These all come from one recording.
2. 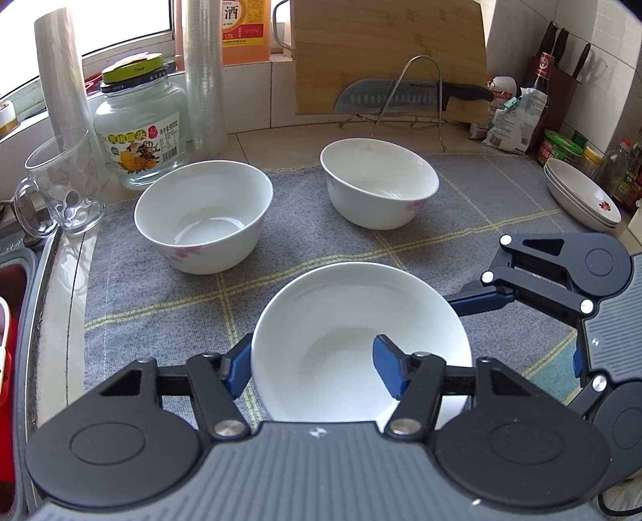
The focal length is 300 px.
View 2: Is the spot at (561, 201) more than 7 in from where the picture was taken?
yes
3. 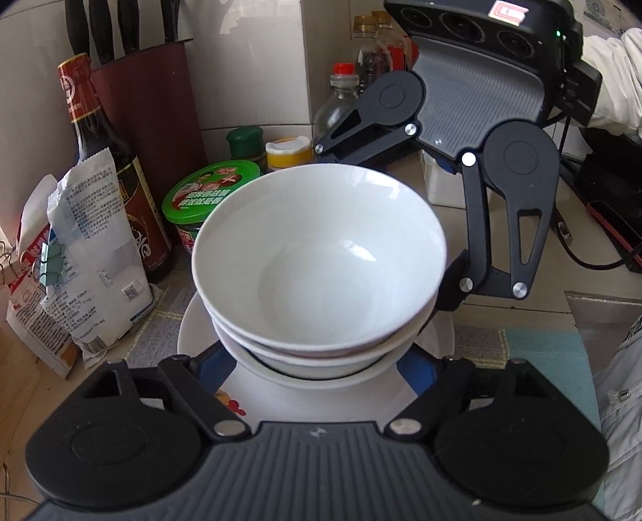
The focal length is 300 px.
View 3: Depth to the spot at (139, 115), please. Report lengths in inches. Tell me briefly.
The camera is 9 in from the spot at (139, 115).
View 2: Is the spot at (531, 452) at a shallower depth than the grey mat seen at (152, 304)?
yes
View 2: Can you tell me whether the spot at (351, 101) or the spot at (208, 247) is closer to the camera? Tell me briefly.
The spot at (208, 247), I think.
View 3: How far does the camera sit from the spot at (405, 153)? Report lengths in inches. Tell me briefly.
The depth is 7 in.
